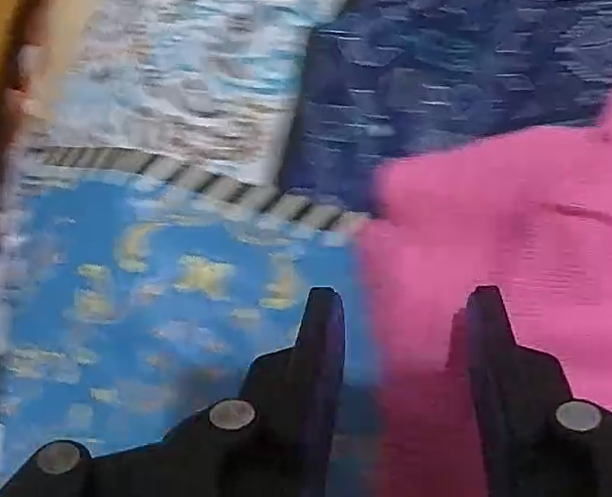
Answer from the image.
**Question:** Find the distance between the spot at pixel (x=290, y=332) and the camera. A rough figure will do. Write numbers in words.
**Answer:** Seventeen centimetres

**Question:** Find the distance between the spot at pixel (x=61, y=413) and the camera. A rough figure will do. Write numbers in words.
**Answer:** Seventeen centimetres

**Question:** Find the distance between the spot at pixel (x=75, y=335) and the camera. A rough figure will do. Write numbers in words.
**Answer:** Seventeen centimetres

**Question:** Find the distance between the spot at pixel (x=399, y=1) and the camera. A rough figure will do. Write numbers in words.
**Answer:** Twenty centimetres

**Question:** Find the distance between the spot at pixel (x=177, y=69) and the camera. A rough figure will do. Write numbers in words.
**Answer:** Nineteen centimetres

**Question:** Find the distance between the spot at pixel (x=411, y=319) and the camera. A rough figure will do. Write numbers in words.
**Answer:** Fourteen centimetres

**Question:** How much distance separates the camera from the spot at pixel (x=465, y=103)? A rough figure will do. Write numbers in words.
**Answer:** Nineteen centimetres

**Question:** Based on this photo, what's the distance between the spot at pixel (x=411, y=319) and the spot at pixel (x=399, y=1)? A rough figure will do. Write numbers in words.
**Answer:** Twelve centimetres

